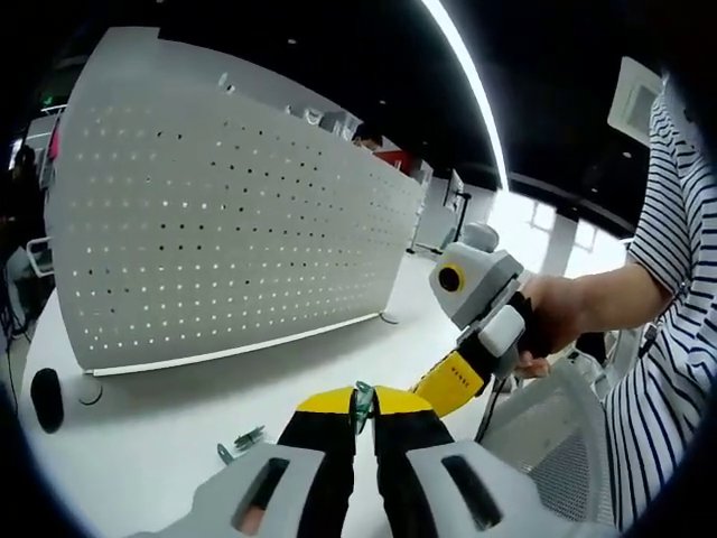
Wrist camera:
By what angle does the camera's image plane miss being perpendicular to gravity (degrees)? 75
